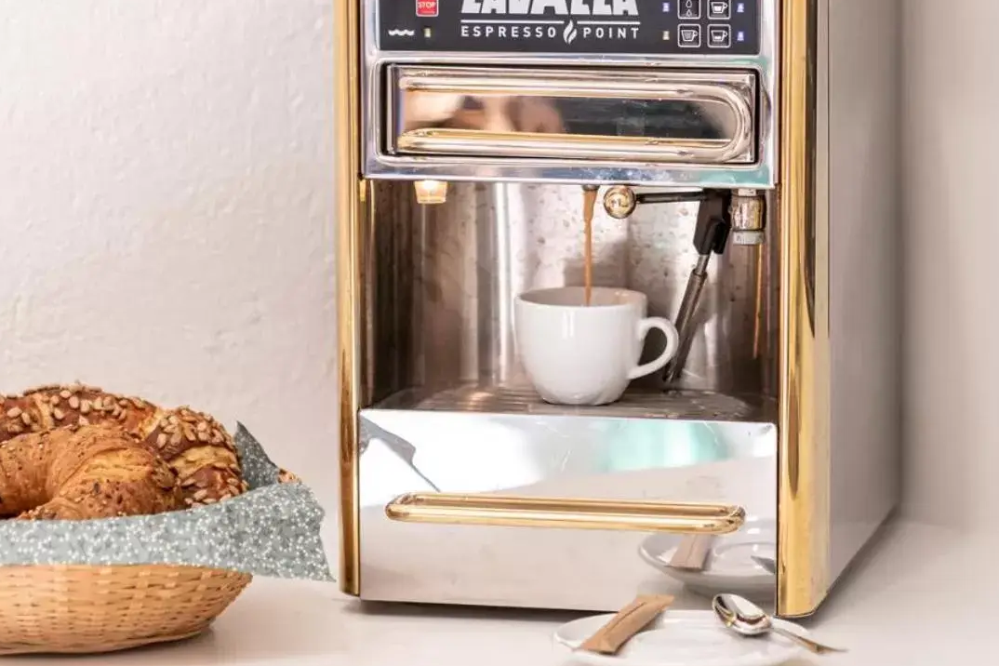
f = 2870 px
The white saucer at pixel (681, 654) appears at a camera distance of 1.3 m.
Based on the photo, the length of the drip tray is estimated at 0.2 m.
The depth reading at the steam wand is 1.4 m.
